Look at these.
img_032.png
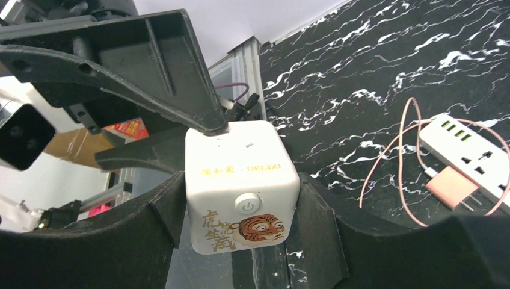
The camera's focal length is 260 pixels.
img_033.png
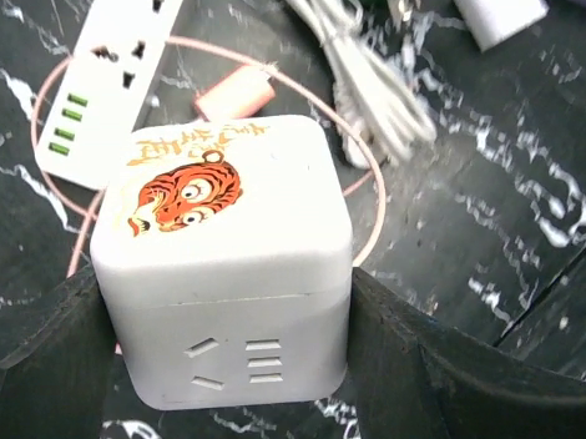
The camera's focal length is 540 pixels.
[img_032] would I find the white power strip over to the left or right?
Right
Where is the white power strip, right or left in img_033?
Left
